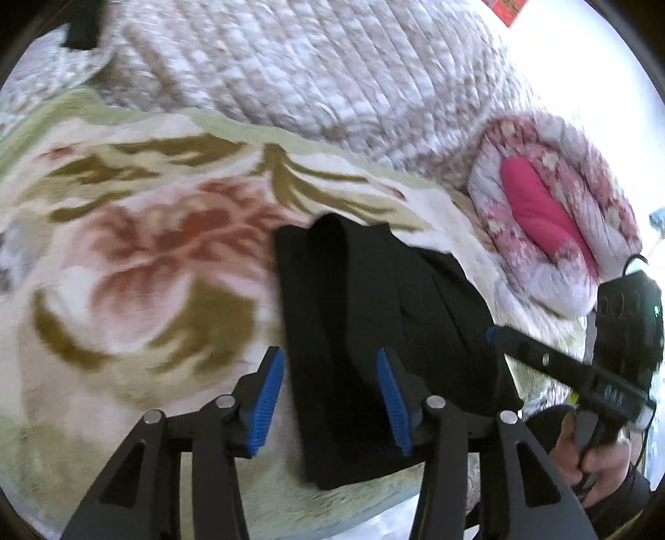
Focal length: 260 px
Input: Depth reading at the surface at (284, 86)? (Unit: centimeters)
Output: 32.7 cm.
Input: Which one is farther, camera-wise: the surface at (148, 378) or the surface at (185, 279)?
Output: The surface at (185, 279).
Input: Depth to the surface at (240, 445), please. (Unit: centimeters)
Output: 6.0 cm.
